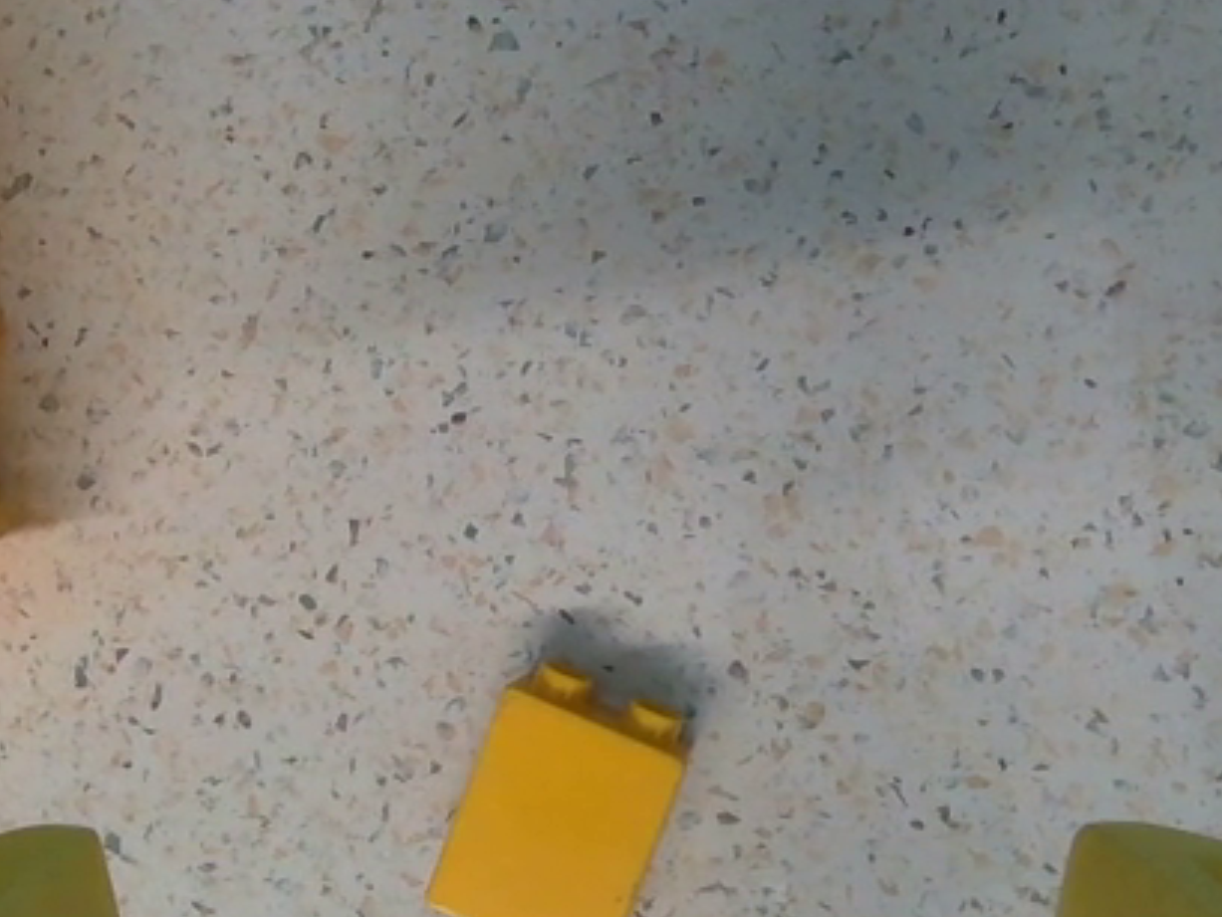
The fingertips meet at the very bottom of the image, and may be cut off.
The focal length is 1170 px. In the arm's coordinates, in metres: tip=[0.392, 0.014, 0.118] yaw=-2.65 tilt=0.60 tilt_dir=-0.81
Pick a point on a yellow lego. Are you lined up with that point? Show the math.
Yellow lego: at (557, 831)
Where the gripper would land if lowered vertically: (689, 730)
Offset right in the image: about -0.021 m
Offset up in the image: about -0.016 m
Image right, in the arm's axes = (cos(yaw), sin(yaw)) = (cos(-2.65), sin(-2.65)) = (-0.882, -0.472)
Image up, in the arm's axes = (-sin(yaw), cos(yaw)) = (0.472, -0.882)
Move = offset right * image right + offset up * image up = -0.021 * (-0.882, -0.472) + (-0.016) * (0.472, -0.882) = (0.011, 0.024) m
Target = tip + move = (0.392, 0.014) + (0.011, 0.024) = (0.403, 0.038) m
Distance to move = sqrt(0.011^2 + 0.024^2) = 0.026 m
Lined up (within 0.02 m)? 0.026 >= 0.02, so no
